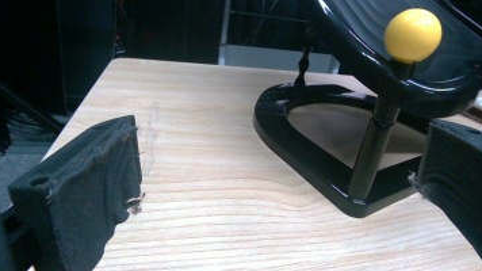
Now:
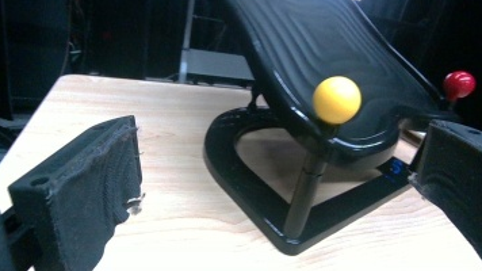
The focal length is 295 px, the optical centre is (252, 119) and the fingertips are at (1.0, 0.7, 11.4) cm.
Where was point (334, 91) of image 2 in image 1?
[409, 24]
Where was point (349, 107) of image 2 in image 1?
[428, 40]
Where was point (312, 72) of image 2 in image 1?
[373, 24]
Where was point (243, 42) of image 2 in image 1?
out of view
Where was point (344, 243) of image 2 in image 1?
[414, 209]
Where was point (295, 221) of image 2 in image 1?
[362, 180]
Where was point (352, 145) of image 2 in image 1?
[428, 88]
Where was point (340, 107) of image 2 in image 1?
[417, 41]
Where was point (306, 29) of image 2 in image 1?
out of view
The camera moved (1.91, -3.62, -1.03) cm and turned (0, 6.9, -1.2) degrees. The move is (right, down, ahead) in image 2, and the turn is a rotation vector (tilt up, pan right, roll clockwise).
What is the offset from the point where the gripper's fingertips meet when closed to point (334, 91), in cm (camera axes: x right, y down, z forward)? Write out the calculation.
Match in image 1: (409, 24)
Lens distortion: small
Without the rotation = (409, 24) rotated by (0, -6.9, 1.2) degrees = (368, 32)
Disparity in y = 32 - 91 = -59 px
Pixels from centre = 32 - 119 = -87 px
Depth = (focal length * move down - pixels from centre * move ahead) / disparity = (295 * (-3.62) - (-87) * (-1.03)) / (-59) = (-1067.9 - 89.61) / (-59) = -1157.51 / (-59) = 19.6 cm
Right of the camera = (x - centre x) * depth / focal length = (334 - 252) * 19.6 / 295 = 5.4 cm
Down from the camera = (y - centre y) * depth / focal length = (91 - 119) * 19.6 / 295 = -1.9 cm
From the fingertips = (right, down, depth) - fingertips = (5.4, -1.9, 19.6) - (1.0, 0.7, 11.4) = (4.4, -2.6, 8.2) cm
Between the fingers? no
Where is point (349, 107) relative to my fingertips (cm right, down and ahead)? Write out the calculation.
Match in image 1: (428, 40)
Lens distortion: small
Without the rotation = (428, 40) rotated by (0, -6.9, 1.2) degrees = (384, 48)
Disparity in y = 48 - 107 = -59 px
Pixels from centre = 48 - 119 = -71 px
Depth = (focal length * move down - pixels from centre * move ahead) / disparity = (295 * (-3.62) - (-71) * (-1.03)) / (-59) = (-1067.9 - 73.13) / (-59) = -1141.03 / (-59) = 19.3 cm
Right of the camera = (x - centre x) * depth / focal length = (349 - 252) * 19.3 / 295 = 6.3 cm
Down from the camera = (y - centre y) * depth / focal length = (107 - 119) * 19.3 / 295 = -0.8 cm
From the fingertips = (right, down, depth) - fingertips = (6.3, -0.8, 19.3) - (1.0, 0.7, 11.4) = (5.3, -1.5, 7.9) cm
Between the fingers? no
